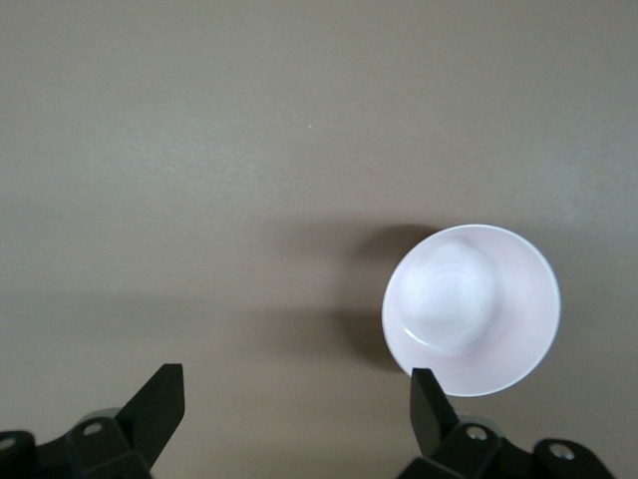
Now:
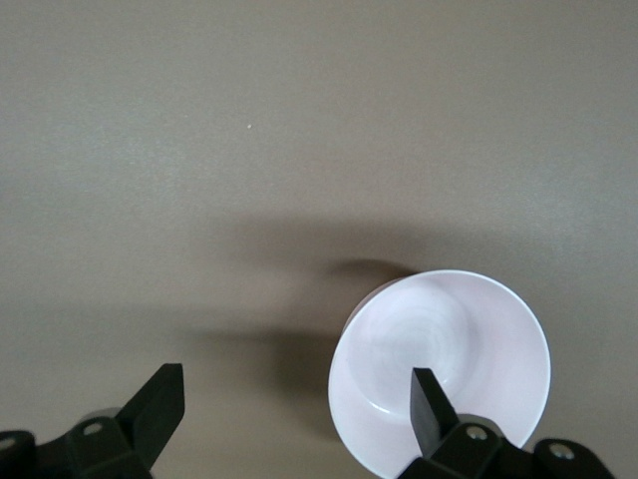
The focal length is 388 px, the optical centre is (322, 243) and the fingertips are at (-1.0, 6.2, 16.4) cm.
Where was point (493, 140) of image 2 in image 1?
[506, 121]
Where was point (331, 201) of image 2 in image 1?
[376, 180]
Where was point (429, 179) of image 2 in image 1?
[454, 156]
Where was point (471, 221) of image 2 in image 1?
[491, 188]
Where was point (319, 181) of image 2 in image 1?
[366, 164]
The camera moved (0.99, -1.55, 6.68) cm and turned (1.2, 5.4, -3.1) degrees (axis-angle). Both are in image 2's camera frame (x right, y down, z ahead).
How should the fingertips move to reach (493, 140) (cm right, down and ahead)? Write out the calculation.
In image 1: (506, 121)
Lens distortion: small
Without the rotation = (506, 121) rotated by (-1.2, -5.4, 3.1) degrees = (468, 143)
Disparity in x = 468 - 493 = -25 px
Pixels from centre = 468 - 322 = 146 px
Depth = (focal length · move right - pixels from centre · move ahead) / disparity = (388 · 0.99 - 146 · 6.68) / (-25) = (384.12 - 975.28) / (-25) = -591.16 / (-25) = 23.6 cm
Right of the camera ≈ 10.6 cm
Down from the camera ≈ -6.4 cm
From the fingertips = (right, down, depth) - fingertips = (10.6, -6.4, 23.6) - (-1.0, 6.2, 16.4) = (11.6, -12.6, 7.2) cm
Between the fingers? no
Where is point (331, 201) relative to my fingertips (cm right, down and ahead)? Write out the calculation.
In image 1: (376, 180)
Lens distortion: small
Without the rotation = (376, 180) rotated by (-1.2, -5.4, 3.1) degrees = (342, 191)
Disparity in x = 342 - 331 = 11 px
Pixels from centre = 342 - 322 = 20 px
Depth = (focal length · move right - pixels from centre · move ahead) / disparity = (388 · 0.99 - 20 · 6.68) / 11 = (384.12 - 133.6) / 11 = 250.52 / 11 = 22.8 cm
Right of the camera = (x - centre x) · depth / focal length = (331 - 322) · 22.8 / 388 = 0.5 cm
Down from the camera = (y - centre y) · depth / focal length = (201 - 243) · 22.8 / 388 = -2.5 cm
From the fingertips = (right, down, depth) - fingertips = (0.5, -2.5, 22.8) - (-1.0, 6.2, 16.4) = (1.5, -8.7, 6.4) cm
Between the fingers? no
